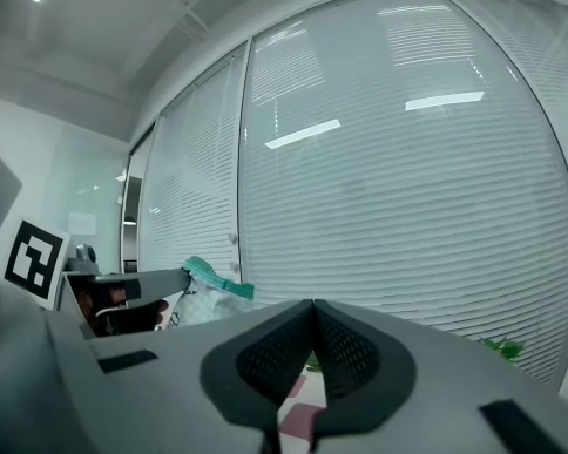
**Question:** Checking: how far is point [338, 191] from point [284, 164] (inches)?
**Answer:** about 8.1 inches

**Question:** Checking: how far is point [373, 264] from point [338, 194] (inches)?
**Answer:** about 8.1 inches

**Question:** Checking: how far is point [291, 127] from point [288, 81] (inches)?
**Answer:** about 9.3 inches

**Question:** Along the viewing direction, how far away is point [373, 264] (inches)?
**Answer:** about 15.6 inches

